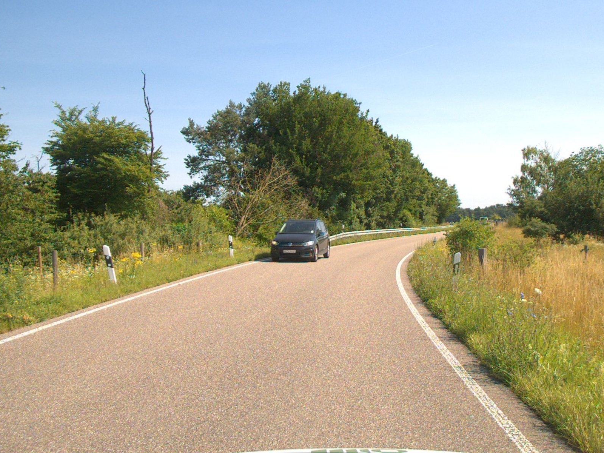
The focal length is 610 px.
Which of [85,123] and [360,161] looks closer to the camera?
[85,123]

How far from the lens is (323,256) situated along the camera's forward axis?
26.9 meters

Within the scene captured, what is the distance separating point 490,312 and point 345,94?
51771 mm

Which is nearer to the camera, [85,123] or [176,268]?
[176,268]

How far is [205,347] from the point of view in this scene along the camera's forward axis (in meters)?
7.40

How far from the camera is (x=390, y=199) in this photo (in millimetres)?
69599

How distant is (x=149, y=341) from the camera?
7.64 meters

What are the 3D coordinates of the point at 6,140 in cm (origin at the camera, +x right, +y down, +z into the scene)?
(-1282, -356, 2704)

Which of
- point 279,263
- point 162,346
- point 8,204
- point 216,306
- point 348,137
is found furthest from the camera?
point 348,137

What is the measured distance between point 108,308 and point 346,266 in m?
11.6

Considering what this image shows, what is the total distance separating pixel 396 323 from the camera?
9.16m

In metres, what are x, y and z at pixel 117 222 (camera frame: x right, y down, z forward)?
(-8.20, -0.18, 27.46)

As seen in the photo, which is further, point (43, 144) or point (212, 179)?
point (212, 179)

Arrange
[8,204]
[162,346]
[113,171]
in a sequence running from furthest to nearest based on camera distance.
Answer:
1. [113,171]
2. [8,204]
3. [162,346]

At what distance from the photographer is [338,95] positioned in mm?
48703

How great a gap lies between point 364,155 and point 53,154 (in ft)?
84.3

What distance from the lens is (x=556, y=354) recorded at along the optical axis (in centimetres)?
698

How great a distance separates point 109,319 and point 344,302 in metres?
4.38

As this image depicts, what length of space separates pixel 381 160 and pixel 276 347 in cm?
4531

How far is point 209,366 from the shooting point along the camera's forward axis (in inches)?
250

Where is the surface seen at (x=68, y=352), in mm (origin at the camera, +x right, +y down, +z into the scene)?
(-2637, 1357, 6999)

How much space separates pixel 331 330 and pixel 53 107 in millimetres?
27655

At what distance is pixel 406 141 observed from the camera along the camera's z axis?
231 ft
